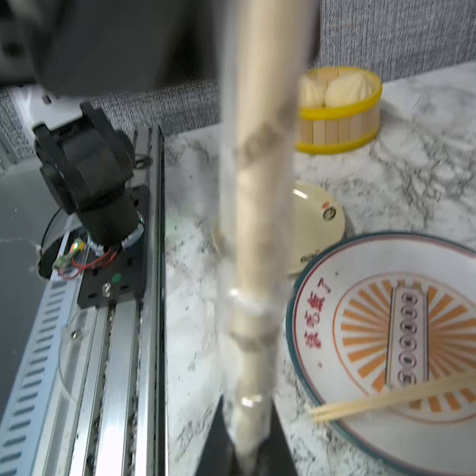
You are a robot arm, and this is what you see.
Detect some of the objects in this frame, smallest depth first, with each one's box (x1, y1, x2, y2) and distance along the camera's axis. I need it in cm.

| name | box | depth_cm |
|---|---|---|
| small cream plate | [212, 181, 346, 275] | 39.5 |
| yellow bamboo steamer | [295, 67, 382, 154] | 49.1 |
| white steamed bun | [325, 71, 374, 108] | 49.9 |

